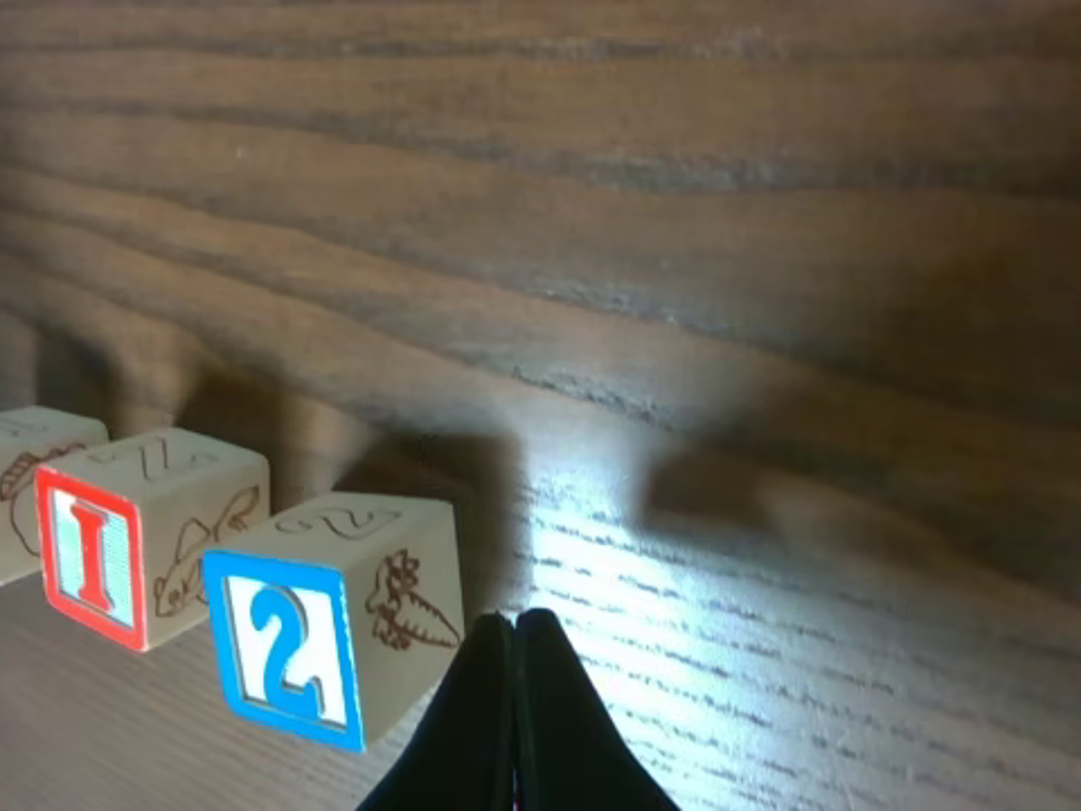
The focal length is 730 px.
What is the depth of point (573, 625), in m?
0.12
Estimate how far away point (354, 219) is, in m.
0.12
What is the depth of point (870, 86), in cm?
8.6
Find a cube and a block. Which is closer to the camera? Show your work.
Cube: at (154, 496), depth ≈ 12.4 cm
Block: at (334, 586), depth ≈ 10.2 cm
Depths: 10.2 < 12.4
Answer: block
